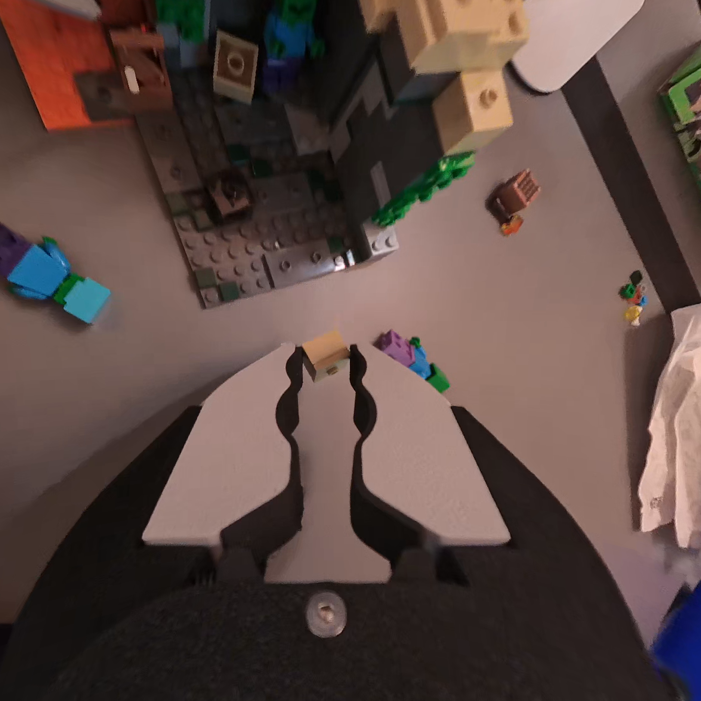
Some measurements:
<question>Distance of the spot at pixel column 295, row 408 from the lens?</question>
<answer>roughly 0.104 meters</answer>
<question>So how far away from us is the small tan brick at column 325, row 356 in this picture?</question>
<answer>roughly 0.135 meters</answer>
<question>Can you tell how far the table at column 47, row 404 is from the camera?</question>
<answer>roughly 0.127 meters</answer>
